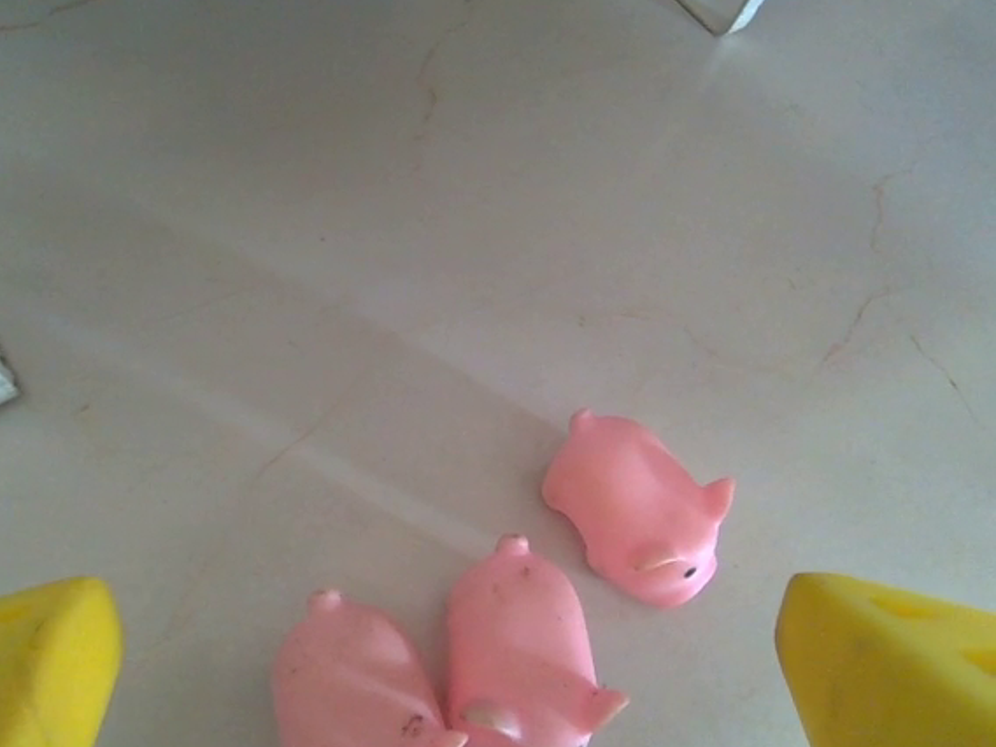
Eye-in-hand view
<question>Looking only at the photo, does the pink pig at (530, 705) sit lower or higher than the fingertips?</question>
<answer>Lower.</answer>
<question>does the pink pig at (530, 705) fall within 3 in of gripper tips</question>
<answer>Yes.</answer>
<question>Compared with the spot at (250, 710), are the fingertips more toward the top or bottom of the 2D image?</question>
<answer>Top.</answer>
